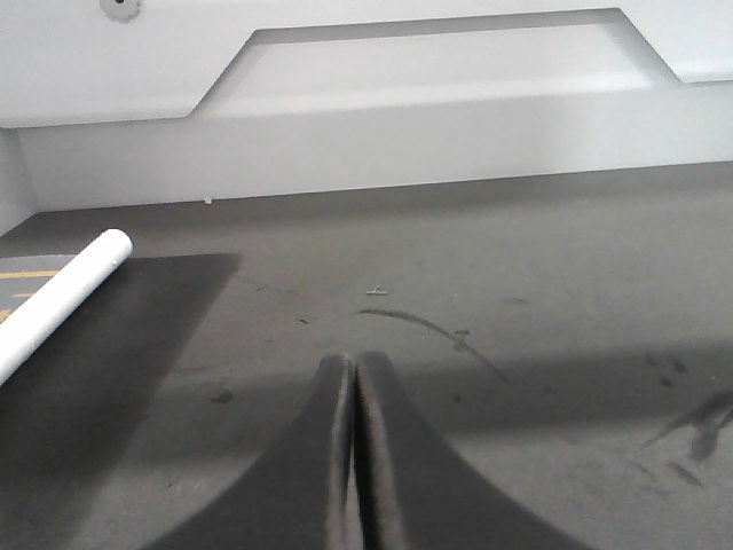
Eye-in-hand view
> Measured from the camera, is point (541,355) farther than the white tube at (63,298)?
No
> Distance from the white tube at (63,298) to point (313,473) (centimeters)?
49.0 cm
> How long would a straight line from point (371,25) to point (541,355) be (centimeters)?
54.9 cm
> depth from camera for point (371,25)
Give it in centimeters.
78.9 cm
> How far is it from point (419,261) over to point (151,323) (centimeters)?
27.1 cm
